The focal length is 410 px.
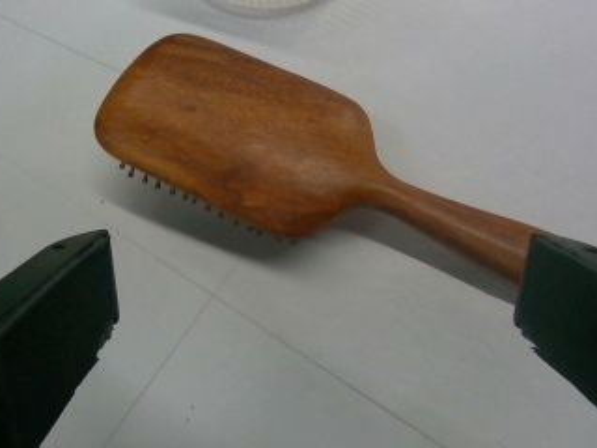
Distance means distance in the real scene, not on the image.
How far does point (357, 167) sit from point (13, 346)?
0.15 m

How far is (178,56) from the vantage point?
20.0 cm

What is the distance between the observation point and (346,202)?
0.600ft

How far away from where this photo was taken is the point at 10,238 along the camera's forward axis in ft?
0.73

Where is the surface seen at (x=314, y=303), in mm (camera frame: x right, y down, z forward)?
(7, 38, 195)

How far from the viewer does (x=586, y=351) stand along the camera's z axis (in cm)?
7.9

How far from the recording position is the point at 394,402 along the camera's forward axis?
175mm

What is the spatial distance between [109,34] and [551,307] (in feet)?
1.07

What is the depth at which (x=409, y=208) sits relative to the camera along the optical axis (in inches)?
7.32

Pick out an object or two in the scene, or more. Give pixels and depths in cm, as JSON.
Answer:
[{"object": "hairbrush", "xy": [256, 152], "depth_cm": 18.2}]

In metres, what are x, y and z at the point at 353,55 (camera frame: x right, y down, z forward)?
(0.035, -0.110, 0.265)

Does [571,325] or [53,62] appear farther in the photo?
[53,62]

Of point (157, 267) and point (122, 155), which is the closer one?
point (122, 155)

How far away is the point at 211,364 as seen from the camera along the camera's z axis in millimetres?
186

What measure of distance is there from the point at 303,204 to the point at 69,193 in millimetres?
148

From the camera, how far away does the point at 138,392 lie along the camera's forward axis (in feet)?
0.60

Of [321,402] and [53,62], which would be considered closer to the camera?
[321,402]

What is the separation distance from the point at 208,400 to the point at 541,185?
0.20 metres
